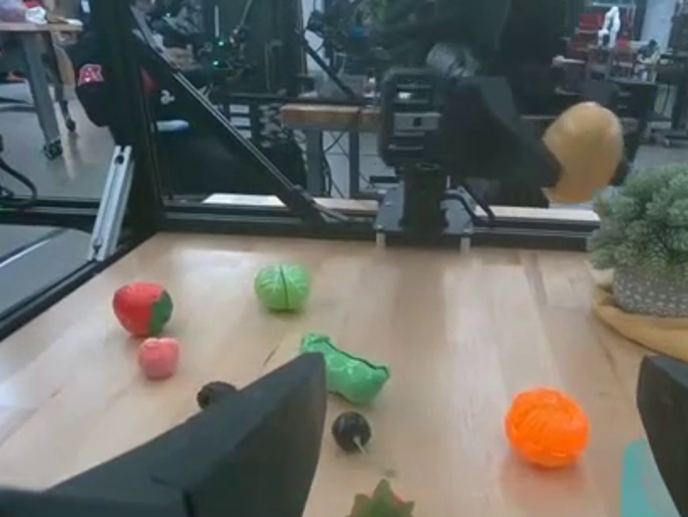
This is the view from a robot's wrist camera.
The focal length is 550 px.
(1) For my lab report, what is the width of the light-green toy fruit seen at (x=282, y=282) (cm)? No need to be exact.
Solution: Approx. 5cm
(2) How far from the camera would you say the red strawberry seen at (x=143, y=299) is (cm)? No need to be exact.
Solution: Approx. 46cm
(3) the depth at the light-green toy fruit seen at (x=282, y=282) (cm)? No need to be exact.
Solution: Approx. 51cm
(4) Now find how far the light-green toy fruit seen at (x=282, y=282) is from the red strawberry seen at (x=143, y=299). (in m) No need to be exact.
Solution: Approx. 0.12m
